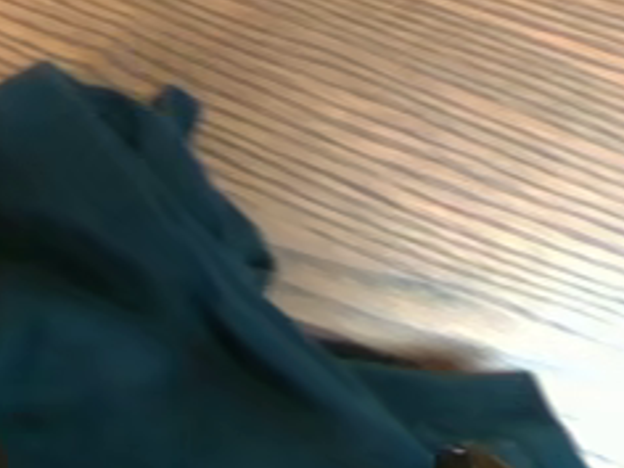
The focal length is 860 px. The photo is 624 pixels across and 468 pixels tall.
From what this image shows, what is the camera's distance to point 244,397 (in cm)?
20.9

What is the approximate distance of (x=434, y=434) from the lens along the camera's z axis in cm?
21.9

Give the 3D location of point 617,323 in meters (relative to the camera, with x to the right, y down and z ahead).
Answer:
(0.088, 0.026, 0.263)

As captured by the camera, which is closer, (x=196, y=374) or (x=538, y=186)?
(x=196, y=374)

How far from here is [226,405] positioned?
0.21 meters

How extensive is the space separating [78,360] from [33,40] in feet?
0.38

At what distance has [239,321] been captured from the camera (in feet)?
0.68

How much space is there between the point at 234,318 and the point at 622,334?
122mm

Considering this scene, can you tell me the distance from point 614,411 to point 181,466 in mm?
129

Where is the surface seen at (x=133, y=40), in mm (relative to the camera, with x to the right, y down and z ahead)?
(-57, -62, 268)

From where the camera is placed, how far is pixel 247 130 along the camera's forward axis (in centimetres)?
26.6

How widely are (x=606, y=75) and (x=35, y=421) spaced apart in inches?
7.67

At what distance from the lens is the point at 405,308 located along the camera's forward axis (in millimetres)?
261

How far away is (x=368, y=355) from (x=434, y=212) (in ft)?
0.15

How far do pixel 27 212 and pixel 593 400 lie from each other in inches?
6.62

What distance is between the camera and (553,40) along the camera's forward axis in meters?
0.27

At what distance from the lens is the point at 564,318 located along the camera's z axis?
0.862 ft

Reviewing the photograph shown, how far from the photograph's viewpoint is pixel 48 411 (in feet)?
0.68

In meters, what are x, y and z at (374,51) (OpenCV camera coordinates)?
(0.019, -0.057, 0.270)

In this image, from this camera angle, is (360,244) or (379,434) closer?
(379,434)
